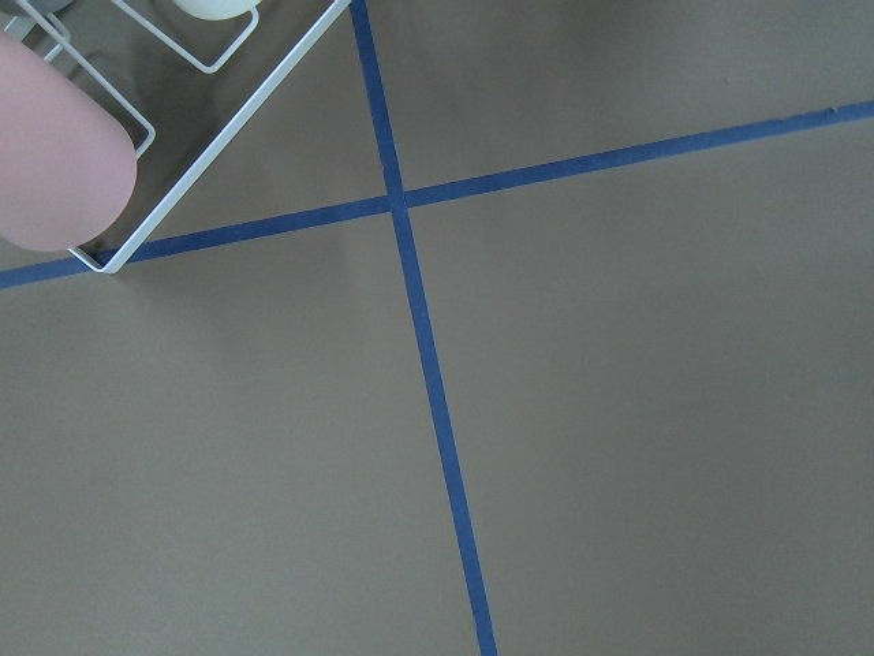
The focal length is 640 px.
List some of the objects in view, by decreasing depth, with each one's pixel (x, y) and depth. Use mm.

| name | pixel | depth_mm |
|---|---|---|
| white wire dish rack | [152, 205] | 365 |
| pink cup | [68, 168] | 272 |

